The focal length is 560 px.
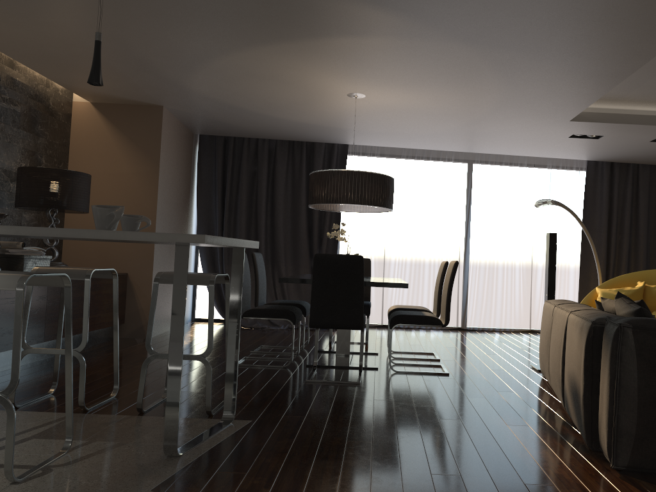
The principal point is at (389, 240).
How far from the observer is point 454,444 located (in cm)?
289

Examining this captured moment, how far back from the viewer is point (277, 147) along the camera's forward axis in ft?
25.4

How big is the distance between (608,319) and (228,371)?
2029 mm

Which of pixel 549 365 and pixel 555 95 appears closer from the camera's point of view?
pixel 549 365

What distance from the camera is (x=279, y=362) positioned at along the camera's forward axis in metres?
4.97

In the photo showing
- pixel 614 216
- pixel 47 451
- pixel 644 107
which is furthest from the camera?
pixel 614 216

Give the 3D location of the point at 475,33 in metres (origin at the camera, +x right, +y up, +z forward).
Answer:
(0.58, 1.41, 3.83)

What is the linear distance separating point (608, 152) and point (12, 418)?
699cm

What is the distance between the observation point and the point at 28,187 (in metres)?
4.94

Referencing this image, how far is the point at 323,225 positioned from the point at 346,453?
5.41 metres

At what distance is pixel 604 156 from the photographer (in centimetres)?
764

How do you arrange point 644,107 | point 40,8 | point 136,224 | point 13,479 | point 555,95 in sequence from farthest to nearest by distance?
1. point 644,107
2. point 555,95
3. point 40,8
4. point 136,224
5. point 13,479

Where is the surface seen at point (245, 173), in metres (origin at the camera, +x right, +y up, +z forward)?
(-1.96, 0.91, 7.65)

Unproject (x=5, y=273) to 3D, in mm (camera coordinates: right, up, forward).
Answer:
(-1534, -134, 2248)

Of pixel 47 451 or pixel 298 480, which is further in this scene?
pixel 47 451

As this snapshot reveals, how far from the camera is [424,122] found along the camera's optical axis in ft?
20.6

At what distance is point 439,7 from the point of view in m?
3.47

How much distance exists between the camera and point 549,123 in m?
6.09

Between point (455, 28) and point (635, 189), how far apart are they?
5.51 metres

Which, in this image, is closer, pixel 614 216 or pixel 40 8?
pixel 40 8

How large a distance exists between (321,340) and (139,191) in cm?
256

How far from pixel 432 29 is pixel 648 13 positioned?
1.34 metres

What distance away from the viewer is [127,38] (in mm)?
4214
